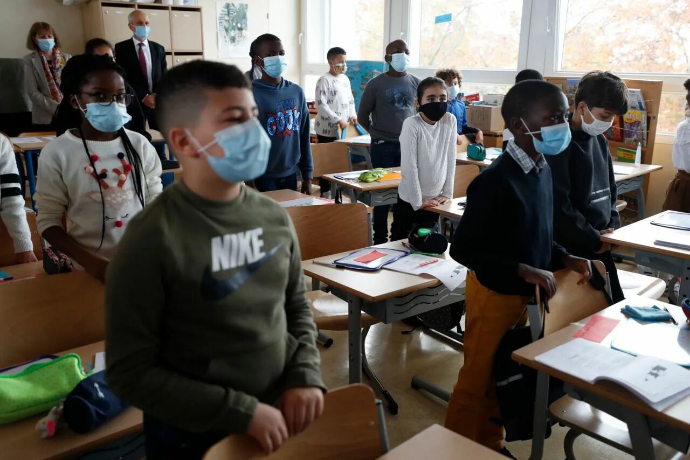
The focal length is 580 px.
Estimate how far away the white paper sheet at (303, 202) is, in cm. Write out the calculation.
Edge pixels: (280, 203), (330, 200)
Actual span ≈ 28.5 cm
Span in the image = √((330 - 280)² + (203 - 200)²) = 50 px
Distance = focal length × actual span / span in the image = 580 × 28.5 / 50 = 330.6 cm
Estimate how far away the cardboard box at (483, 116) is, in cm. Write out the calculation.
Edge pixels: (467, 118), (502, 118)
Actual span ≈ 36.7 cm
Span in the image = 502 - 467 = 35 px
Distance = focal length × actual span / span in the image = 580 × 36.7 / 35 = 608.2 cm
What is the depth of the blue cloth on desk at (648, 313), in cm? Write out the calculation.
Edge pixels: (622, 313), (670, 314)
Actual span ≈ 15.2 cm
Span in the image = √((670 - 622)² + (314 - 313)²) = 48 px
Distance = focal length × actual span / span in the image = 580 × 15.2 / 48 = 183.7 cm
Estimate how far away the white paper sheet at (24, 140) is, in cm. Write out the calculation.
Edge pixels: (11, 141), (41, 140)
Actual span ≈ 25.9 cm
Span in the image = √((41 - 11)² + (141 - 140)²) = 30 px
Distance = focal length × actual span / span in the image = 580 × 25.9 / 30 = 500.7 cm
